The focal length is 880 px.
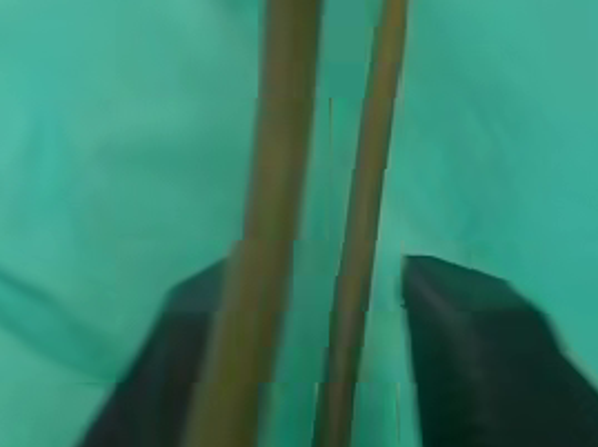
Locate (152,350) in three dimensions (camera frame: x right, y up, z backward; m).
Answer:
(-0.014, -0.012, -0.083)

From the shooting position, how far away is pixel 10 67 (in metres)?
0.190

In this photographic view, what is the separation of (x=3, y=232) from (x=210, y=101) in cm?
5.0

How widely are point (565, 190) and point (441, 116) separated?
1.14 inches

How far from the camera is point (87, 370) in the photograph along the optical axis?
16.1 cm

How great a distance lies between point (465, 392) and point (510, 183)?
102 millimetres

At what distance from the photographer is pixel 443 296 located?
0.291 ft

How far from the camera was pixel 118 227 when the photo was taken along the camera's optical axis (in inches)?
6.77

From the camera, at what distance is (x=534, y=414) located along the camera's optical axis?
73mm

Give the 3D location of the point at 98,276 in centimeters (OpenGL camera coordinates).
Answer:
(-3.9, -1.0, -16.9)

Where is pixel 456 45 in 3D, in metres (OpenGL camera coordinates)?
(0.033, 0.037, -0.183)

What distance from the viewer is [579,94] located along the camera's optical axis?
17.6cm

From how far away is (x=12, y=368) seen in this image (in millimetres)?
162

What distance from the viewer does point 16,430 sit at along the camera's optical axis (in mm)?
156

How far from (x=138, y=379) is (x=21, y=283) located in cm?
10.0

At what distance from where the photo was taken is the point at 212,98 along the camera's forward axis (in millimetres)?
174

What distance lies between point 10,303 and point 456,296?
4.36 inches

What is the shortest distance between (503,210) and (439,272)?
0.079 meters
